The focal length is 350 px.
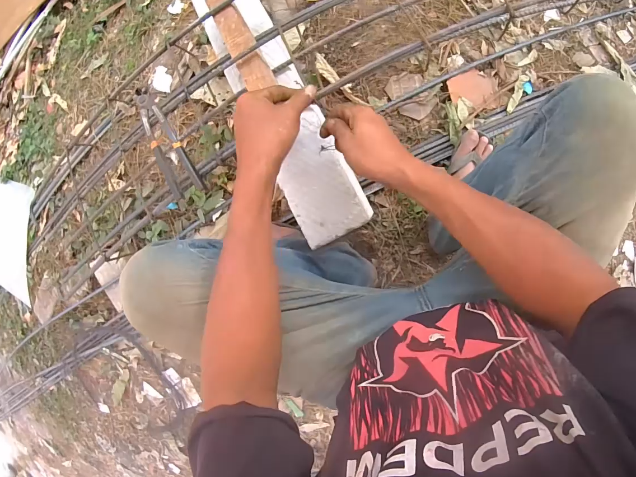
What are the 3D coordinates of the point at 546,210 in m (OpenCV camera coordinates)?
(0.232, -0.033, 0.299)

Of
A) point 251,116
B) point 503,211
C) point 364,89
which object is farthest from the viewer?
point 364,89

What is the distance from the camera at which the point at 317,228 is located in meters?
0.519

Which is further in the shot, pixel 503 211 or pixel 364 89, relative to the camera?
pixel 364 89

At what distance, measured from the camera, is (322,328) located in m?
0.388

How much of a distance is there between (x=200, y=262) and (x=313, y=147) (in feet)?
0.773

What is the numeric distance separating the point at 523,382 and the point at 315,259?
401 mm

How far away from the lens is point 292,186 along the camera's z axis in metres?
0.513

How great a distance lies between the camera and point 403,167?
0.344 m

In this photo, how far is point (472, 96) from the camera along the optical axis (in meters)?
0.624

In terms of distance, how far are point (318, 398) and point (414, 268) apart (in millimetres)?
372

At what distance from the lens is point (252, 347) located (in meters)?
0.313

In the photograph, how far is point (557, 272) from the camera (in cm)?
24.4

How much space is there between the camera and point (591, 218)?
0.260 meters

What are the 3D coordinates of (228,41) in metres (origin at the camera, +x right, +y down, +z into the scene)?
(-0.140, -0.292, 0.442)

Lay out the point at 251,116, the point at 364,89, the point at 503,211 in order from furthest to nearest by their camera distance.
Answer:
the point at 364,89 → the point at 251,116 → the point at 503,211

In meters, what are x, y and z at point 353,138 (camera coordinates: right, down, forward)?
(0.037, -0.110, 0.369)

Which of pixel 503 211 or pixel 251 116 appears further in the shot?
pixel 251 116

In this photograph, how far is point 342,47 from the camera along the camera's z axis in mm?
654

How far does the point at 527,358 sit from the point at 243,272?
0.264 meters

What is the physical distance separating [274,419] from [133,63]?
866 millimetres

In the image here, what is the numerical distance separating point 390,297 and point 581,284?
0.752 ft
